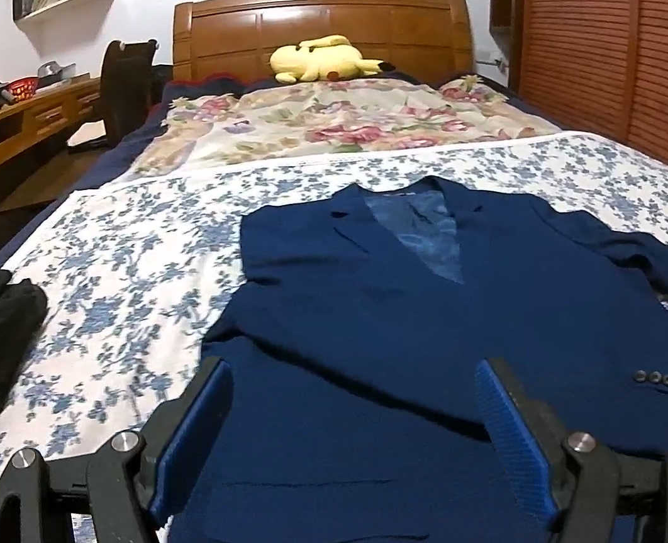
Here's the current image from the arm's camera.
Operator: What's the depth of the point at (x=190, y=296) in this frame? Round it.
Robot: 37 centimetres
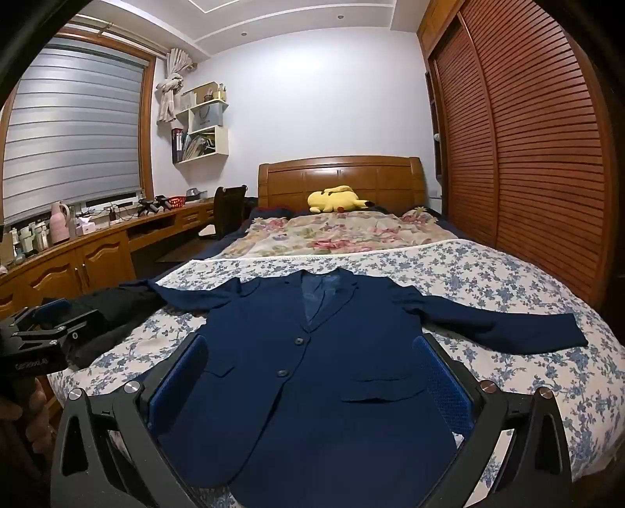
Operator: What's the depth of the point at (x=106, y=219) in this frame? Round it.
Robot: 91 centimetres
